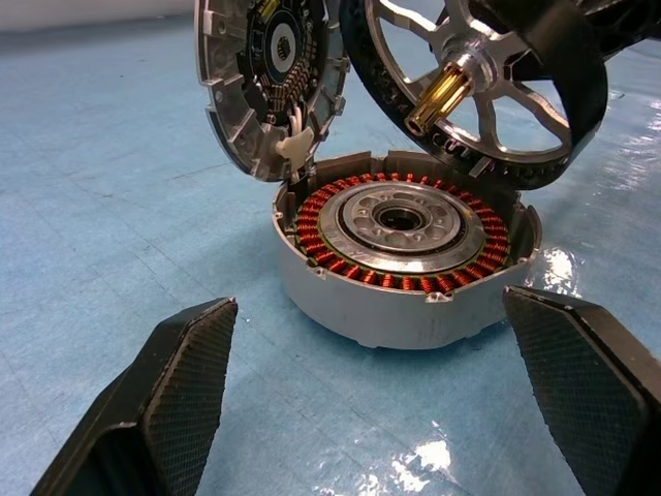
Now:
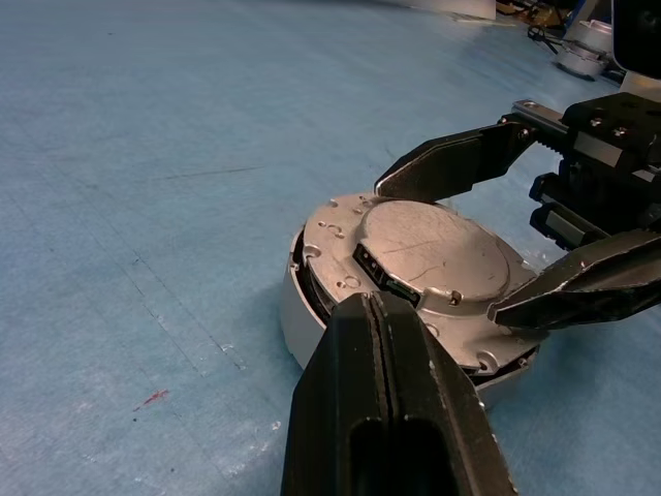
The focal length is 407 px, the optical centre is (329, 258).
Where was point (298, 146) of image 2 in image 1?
hidden
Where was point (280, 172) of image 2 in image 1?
hidden
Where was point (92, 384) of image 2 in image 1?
[110, 349]
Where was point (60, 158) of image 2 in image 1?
[80, 179]
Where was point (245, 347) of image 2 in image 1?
[250, 303]
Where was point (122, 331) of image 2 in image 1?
[136, 303]
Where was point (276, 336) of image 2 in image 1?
[280, 290]
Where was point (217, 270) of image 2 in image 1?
[222, 243]
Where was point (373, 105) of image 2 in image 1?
hidden
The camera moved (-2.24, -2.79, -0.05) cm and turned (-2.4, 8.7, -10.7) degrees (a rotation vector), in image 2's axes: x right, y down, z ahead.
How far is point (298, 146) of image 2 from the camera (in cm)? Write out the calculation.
In image 1: hidden, so can't triangulate
Estimated depth ≈ 24.1 cm
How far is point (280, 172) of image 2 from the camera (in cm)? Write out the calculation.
In image 1: hidden, so can't triangulate
Estimated depth ≈ 21.6 cm
